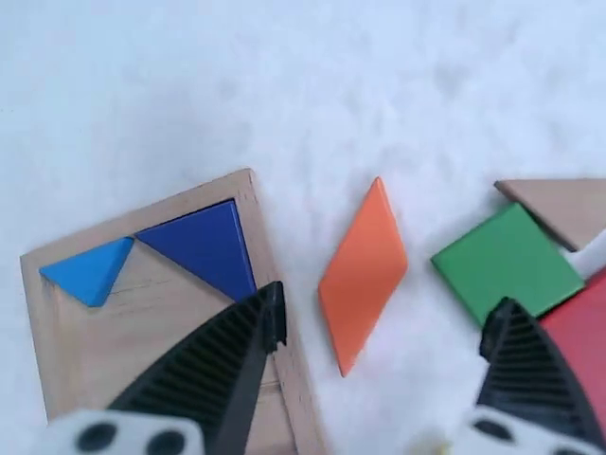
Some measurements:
[INFO] the point at 283,263 depth value: 16.9 centimeters
[INFO] distance camera to the point at 431,292: 15.5 centimeters
[INFO] estimated 3D distance, the light-blue triangle at 87,269 to the point at 475,221: 15.8 centimeters
[INFO] range to the light-blue triangle at 87,269: 18.2 centimeters
[INFO] the dark-blue triangle at 204,244 depth (from camera): 16.9 centimeters
